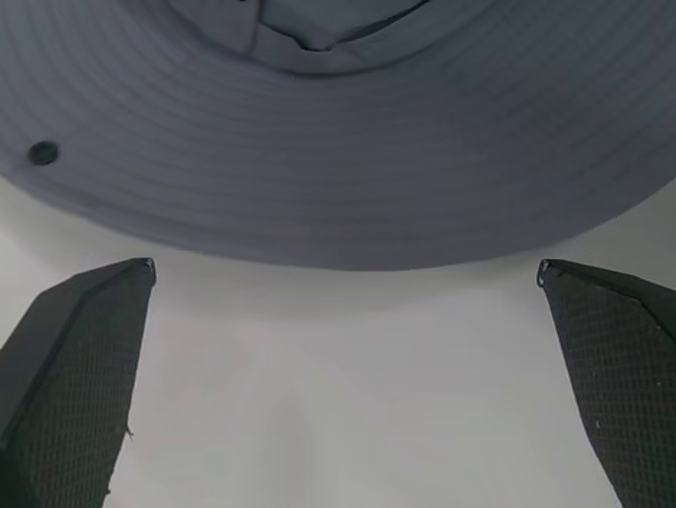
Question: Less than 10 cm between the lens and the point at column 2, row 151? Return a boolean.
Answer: false

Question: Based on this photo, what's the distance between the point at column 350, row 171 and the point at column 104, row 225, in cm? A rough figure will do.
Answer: ~9 cm

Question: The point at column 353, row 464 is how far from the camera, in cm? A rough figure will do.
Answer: The point at column 353, row 464 sits about 19 cm away.

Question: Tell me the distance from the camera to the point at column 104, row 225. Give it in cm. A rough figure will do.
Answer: Roughly 19 cm.

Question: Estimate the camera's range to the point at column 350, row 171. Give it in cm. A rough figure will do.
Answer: Around 20 cm.

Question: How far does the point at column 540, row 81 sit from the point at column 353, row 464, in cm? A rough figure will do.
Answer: 15 cm

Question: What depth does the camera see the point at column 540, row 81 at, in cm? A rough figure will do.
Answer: 21 cm.

